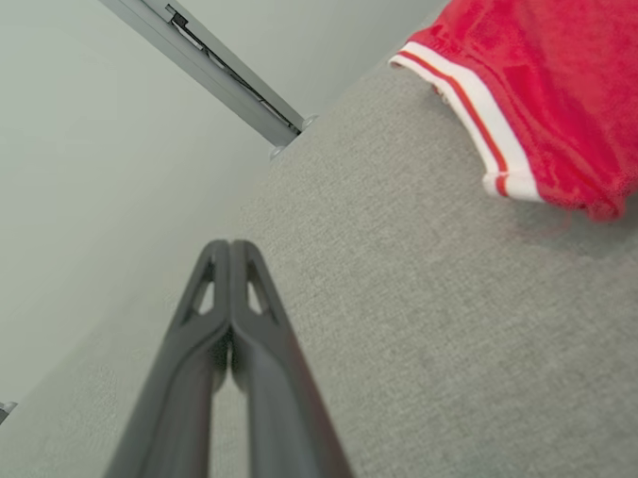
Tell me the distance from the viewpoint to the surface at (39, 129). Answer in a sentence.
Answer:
The camera sees the surface at (39, 129) at a depth of 25.7 inches.
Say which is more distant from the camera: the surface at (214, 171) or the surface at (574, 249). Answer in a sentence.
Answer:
Ranking the surface at (214, 171) and the surface at (574, 249) by depth, the farther comes out as the surface at (214, 171).
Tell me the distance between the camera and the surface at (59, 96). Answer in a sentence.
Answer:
The surface at (59, 96) has a depth from the camera of 24.7 inches.
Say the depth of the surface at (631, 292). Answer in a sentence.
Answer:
The camera sees the surface at (631, 292) at a depth of 6.5 inches.
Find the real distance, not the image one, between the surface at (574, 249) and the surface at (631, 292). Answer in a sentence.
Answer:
Between the surface at (574, 249) and the surface at (631, 292), the distance is 1.0 inches.
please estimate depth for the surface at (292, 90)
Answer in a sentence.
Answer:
Along the camera's viewing axis, the surface at (292, 90) is 26.8 inches out.
